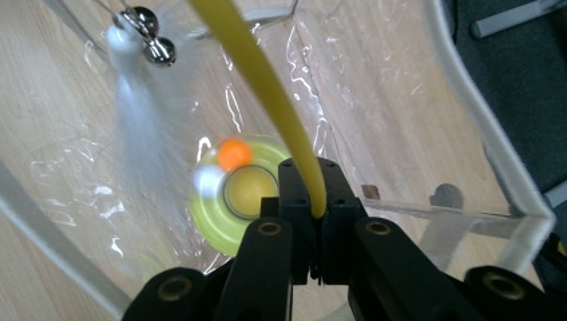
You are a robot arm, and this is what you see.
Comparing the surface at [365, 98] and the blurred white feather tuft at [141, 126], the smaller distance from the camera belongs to the blurred white feather tuft at [141, 126].
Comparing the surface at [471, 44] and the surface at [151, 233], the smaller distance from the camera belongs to the surface at [151, 233].
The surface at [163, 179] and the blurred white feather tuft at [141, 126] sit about 0.060m from each other.
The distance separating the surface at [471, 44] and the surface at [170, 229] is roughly 1.420m.
